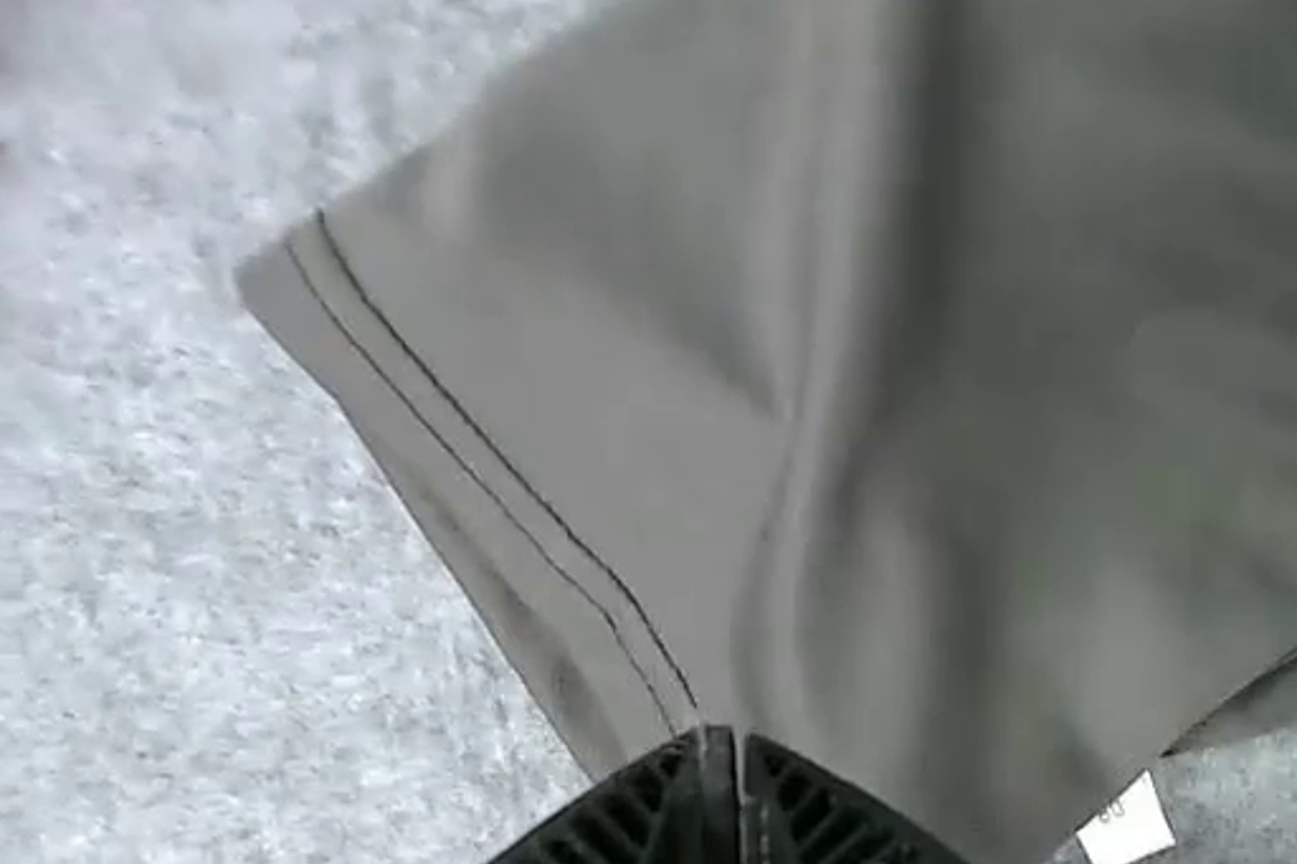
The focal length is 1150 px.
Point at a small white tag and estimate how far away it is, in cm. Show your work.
Pixel: (1120, 824)
Opposite edges: (1083, 843), (1161, 808)
Size in pixels = sqrt((1161 - 1083)^2 + (843 - 808)^2) = 85 px
Real size: about 1.6 cm
Distance from the camera = focal length * real size / size in pixels = 1150 * 1.6 / 85 = 21.6 cm
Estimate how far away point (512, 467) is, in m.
0.210
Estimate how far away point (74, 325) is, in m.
0.210
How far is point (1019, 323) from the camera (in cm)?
19.8
